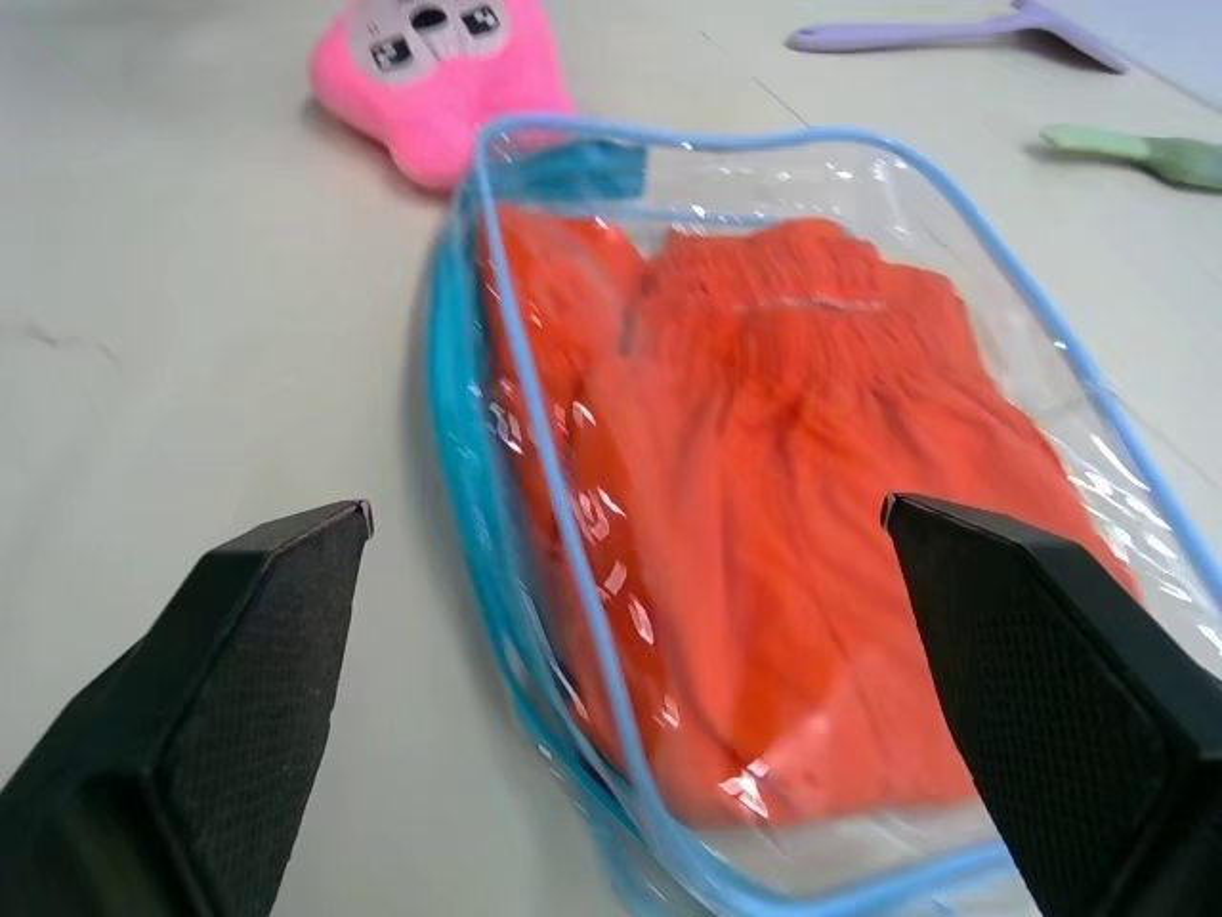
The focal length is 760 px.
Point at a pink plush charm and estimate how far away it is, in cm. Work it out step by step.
Pixel: (417, 71)
Edge pixels: (317, 94), (566, 94)
Span in pixels = 566 - 317 = 249 px
Physical span: about 9.8 cm
Depth = focal length * physical span / span in pixels = 760 * 9.8 / 249 = 29.9 cm
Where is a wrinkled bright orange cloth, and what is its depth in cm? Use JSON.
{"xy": [749, 386], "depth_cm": 22.9}
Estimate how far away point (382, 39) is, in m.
0.28
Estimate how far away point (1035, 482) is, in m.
0.23
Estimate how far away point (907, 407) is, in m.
0.23
